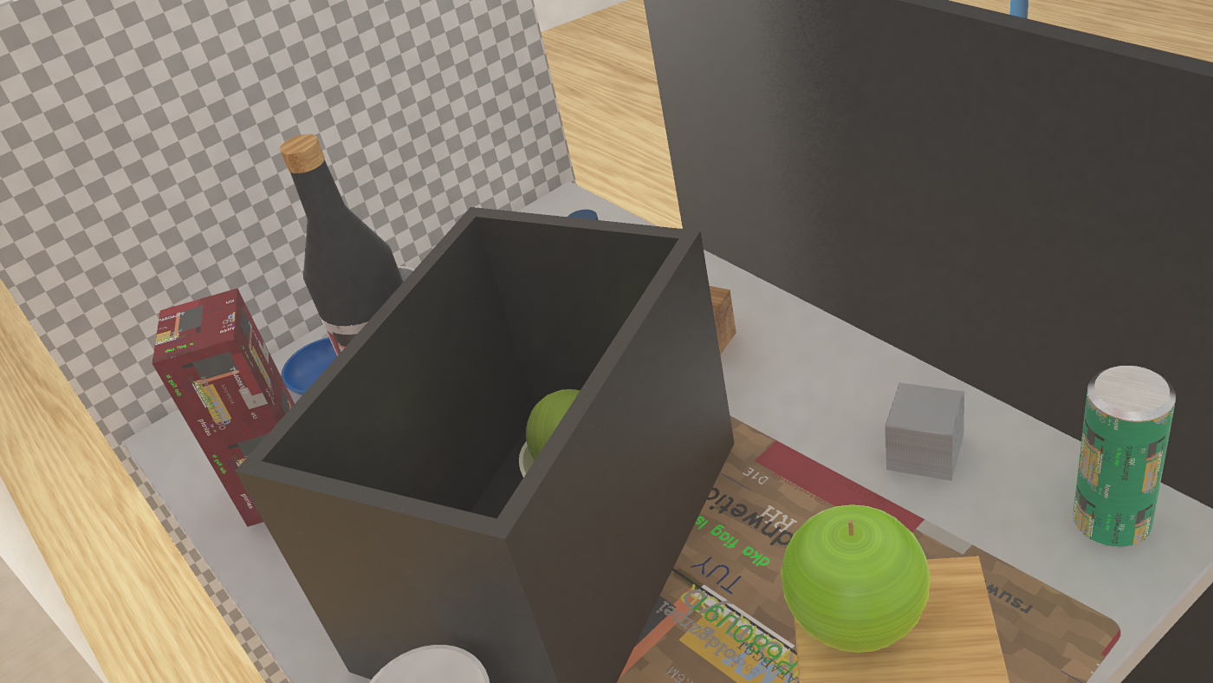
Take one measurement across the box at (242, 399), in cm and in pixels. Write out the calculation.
Physical span ≈ 8.8 cm
Edges: (189, 427), (282, 380)
Span in the image = √((282 - 189)² + (427 - 380)²) = 104 px
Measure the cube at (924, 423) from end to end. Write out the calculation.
Physical span ≈ 7.0 cm
Edges: (918, 474), (930, 387)
Span in the image = √((930 - 918)² + (474 - 387)²) = 88 px
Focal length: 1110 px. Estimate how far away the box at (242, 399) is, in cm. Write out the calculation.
Depth = focal length × physical span / span in the image = 1110 × 8.8 / 104 = 93.9 cm
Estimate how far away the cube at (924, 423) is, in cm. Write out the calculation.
Depth = focal length × physical span / span in the image = 1110 × 7.0 / 88 = 88.3 cm
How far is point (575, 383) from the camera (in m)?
0.97
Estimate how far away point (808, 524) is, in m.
0.62
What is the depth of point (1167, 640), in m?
1.18
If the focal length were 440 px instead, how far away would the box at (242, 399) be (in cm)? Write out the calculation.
Depth = focal length × physical span / span in the image = 440 × 8.8 / 104 = 37.2 cm
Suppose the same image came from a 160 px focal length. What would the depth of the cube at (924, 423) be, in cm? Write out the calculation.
Depth = focal length × physical span / span in the image = 160 × 7.0 / 88 = 12.7 cm
